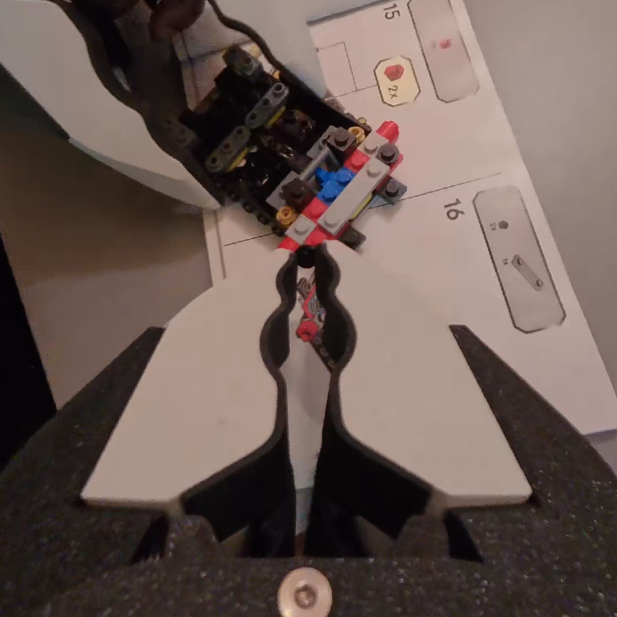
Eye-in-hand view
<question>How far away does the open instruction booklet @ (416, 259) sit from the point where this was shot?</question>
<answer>About 16.9 centimetres</answer>
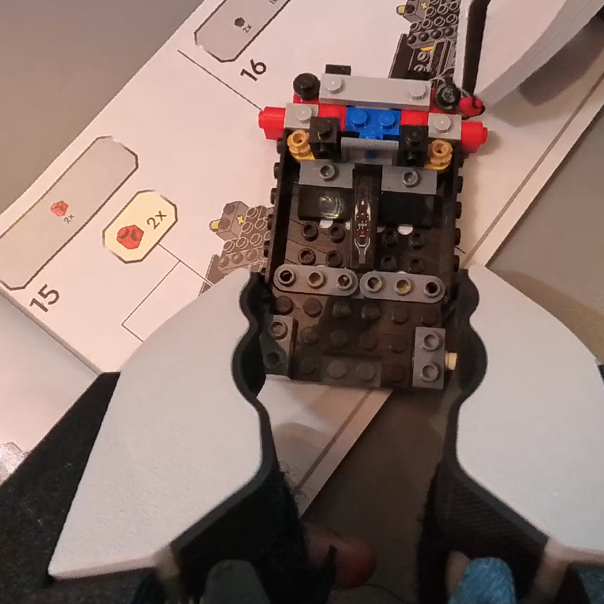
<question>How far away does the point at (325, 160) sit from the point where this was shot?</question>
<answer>About 14.5 centimetres</answer>
